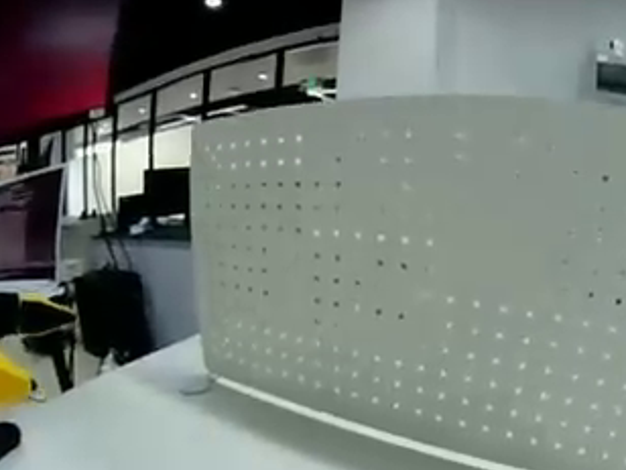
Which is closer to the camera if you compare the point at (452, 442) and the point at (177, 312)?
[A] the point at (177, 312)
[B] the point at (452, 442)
[B] the point at (452, 442)
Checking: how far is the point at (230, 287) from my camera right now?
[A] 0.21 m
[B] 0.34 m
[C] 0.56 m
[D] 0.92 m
[C] 0.56 m
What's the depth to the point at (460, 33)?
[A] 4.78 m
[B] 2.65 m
[B] 2.65 m
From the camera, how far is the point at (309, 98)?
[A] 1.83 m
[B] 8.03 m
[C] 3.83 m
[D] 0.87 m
[C] 3.83 m
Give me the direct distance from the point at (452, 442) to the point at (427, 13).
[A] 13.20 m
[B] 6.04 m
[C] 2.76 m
[C] 2.76 m
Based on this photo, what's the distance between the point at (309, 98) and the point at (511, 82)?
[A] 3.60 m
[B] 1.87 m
[B] 1.87 m
